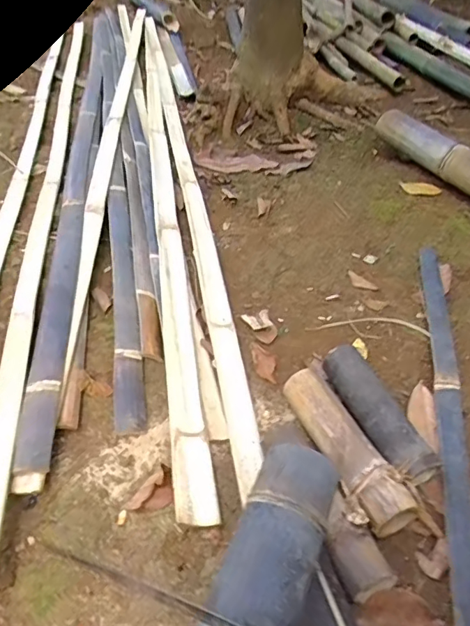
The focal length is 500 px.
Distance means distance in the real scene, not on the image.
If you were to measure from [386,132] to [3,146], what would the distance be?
113.0 cm

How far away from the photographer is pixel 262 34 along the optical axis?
1541 millimetres

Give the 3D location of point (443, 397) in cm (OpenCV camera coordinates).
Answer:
(32.2, 13.0, 77.2)

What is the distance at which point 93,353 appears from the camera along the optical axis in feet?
2.859

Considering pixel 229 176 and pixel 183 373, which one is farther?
pixel 229 176

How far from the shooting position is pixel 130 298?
3.121 feet

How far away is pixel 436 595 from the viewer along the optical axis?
58.1 centimetres

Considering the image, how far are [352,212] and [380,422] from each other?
0.674 meters

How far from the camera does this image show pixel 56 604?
575 millimetres

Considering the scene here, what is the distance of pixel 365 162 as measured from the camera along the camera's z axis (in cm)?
146.2

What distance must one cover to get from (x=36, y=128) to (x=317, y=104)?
3.020ft

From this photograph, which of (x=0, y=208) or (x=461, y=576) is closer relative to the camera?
(x=461, y=576)

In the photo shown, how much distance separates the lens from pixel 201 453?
703 millimetres

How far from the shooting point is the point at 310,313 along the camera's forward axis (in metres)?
0.968

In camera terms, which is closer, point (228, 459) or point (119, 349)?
point (228, 459)

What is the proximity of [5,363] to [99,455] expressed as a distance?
228 mm

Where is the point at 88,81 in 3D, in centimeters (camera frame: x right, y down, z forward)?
(-53.2, -83.7, 180.9)

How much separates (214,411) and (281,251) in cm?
48.4

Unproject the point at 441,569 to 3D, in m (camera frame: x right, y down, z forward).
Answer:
(0.248, 0.308, 0.599)

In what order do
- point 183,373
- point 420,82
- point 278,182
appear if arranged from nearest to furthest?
1. point 183,373
2. point 278,182
3. point 420,82

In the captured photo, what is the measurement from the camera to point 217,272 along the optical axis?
3.418 feet

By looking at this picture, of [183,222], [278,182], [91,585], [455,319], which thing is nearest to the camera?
[91,585]

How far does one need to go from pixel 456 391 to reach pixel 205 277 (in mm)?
514
